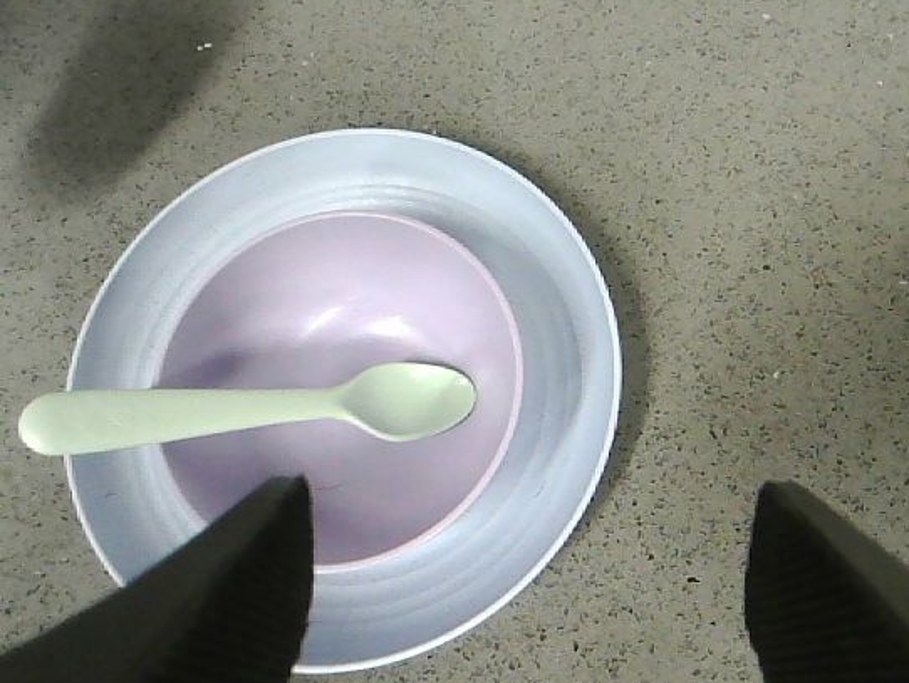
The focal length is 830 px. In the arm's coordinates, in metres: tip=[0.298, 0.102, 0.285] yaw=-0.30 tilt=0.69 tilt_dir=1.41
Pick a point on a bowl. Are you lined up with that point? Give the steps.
Bowl: at (393, 598)
Spot straight below the gripper: (584, 576)
Error right in the picture ~ -0.072 m
Error up in the picture ~ -0.010 m
Picture right, in the arm's axes = (cos(yaw), sin(yaw)) = (cos(-0.30), sin(-0.30)) = (0.955, -0.296)
Picture up, in the arm's axes = (-sin(yaw), cos(yaw)) = (0.296, 0.955)
Move = error right * picture right + error up * picture up = -0.072 * (0.955, -0.296) + (-0.010) * (0.296, 0.955) = (-0.072, 0.012) m
Goal = tip + move = (0.298, 0.102) + (-0.072, 0.012) = (0.226, 0.114) m
Length of the move = sqrt((-0.072)**2 + 0.012**2) = 0.073 m
Lined up (within 0.02 m)? 0.073 >= 0.02, so no
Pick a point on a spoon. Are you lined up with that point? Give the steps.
Spoon: at (399, 401)
Spot straight below the gripper: (584, 576)
Error right in the picture ~ -0.074 m
Error up in the picture ~ 0.065 m
Picture right, in the arm's axes = (cos(yaw), sin(yaw)) = (cos(-0.30), sin(-0.30)) = (0.955, -0.296)
Picture up, in the arm's axes = (-sin(yaw), cos(yaw)) = (0.296, 0.955)
Move = error right * picture right + error up * picture up = -0.074 * (0.955, -0.296) + 0.065 * (0.296, 0.955) = (-0.051, 0.084) m
Goal = tip + move = (0.298, 0.102) + (-0.051, 0.084) = (0.247, 0.186) m
Length of the move = sqrt((-0.051)**2 + 0.084**2) = 0.098 m
Lined up (within 0.02 m)? 0.098 >= 0.02, so no
